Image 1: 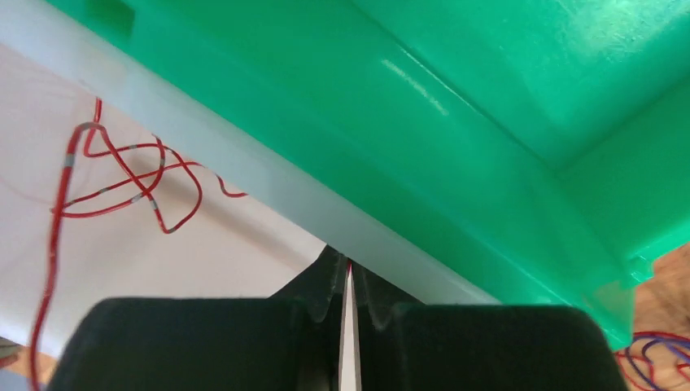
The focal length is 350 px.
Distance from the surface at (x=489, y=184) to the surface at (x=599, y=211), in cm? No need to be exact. approx. 5 cm
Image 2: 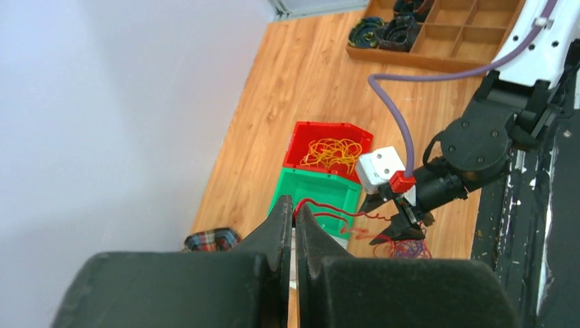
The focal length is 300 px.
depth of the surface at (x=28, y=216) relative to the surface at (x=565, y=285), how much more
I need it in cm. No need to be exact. approx. 9 cm
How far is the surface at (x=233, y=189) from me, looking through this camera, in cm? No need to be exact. approx. 84 cm
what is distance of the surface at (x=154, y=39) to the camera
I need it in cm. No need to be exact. approx. 70 cm
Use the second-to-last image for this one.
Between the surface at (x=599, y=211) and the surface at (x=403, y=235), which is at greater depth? the surface at (x=599, y=211)
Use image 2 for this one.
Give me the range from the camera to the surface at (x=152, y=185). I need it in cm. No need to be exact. approx. 75 cm
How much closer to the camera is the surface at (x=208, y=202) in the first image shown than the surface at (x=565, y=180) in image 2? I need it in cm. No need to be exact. 33 cm
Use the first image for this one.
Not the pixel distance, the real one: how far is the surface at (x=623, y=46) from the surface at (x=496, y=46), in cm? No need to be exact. approx. 4 cm
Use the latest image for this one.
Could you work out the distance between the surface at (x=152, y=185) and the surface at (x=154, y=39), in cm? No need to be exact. approx. 36 cm
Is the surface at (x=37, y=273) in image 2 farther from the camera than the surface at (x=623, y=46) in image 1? yes
